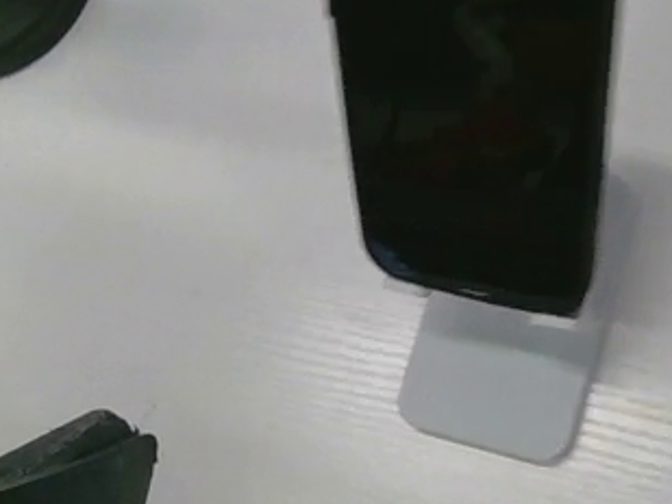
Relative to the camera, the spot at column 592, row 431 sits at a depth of 324 millimetres.
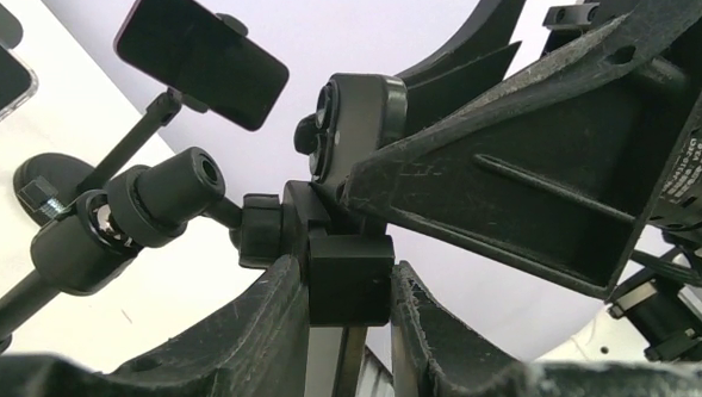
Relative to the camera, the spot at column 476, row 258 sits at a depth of 761 millimetres.
